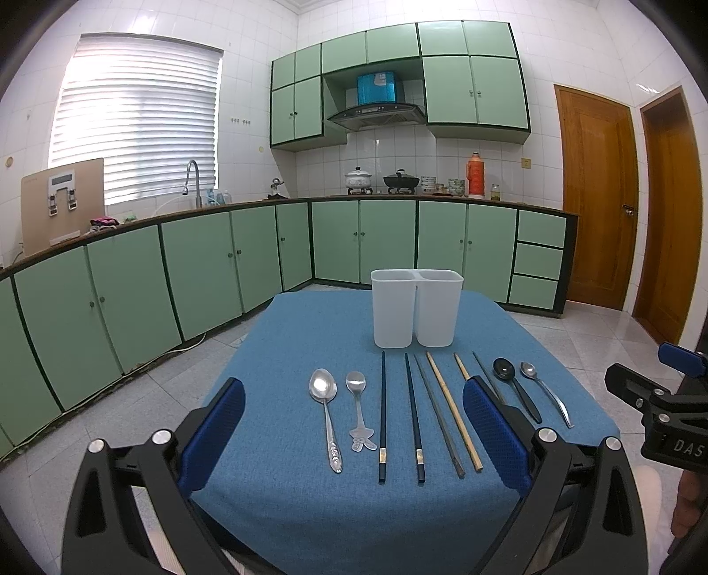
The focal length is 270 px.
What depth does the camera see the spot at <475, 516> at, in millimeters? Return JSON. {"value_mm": 171}
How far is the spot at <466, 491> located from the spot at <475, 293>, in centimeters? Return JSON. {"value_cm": 59.5}
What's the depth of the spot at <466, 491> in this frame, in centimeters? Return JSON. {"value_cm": 19.9}
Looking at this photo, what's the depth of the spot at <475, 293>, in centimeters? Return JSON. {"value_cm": 70.7}
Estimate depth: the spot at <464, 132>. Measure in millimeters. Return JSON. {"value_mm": 1740}
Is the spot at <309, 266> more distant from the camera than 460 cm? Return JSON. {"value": false}
